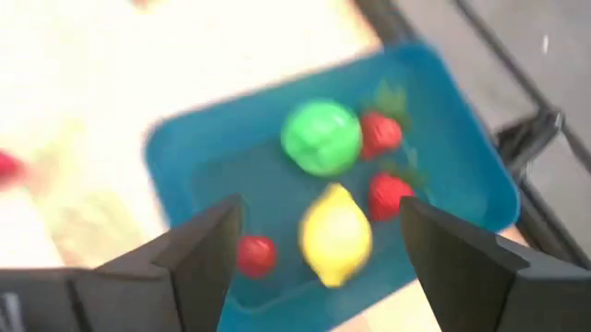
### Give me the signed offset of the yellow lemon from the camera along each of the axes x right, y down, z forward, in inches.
(0.9, 1.6, 6.7)

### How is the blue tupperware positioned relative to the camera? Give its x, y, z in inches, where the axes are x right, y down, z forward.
(-3.0, 0.1, 7.6)

